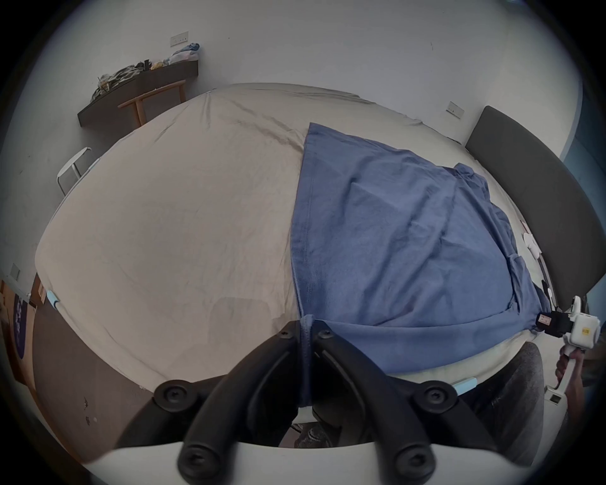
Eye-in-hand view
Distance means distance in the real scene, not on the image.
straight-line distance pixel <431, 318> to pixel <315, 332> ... 16 cm.
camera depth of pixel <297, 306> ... 16 cm.
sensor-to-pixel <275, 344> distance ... 8 cm.
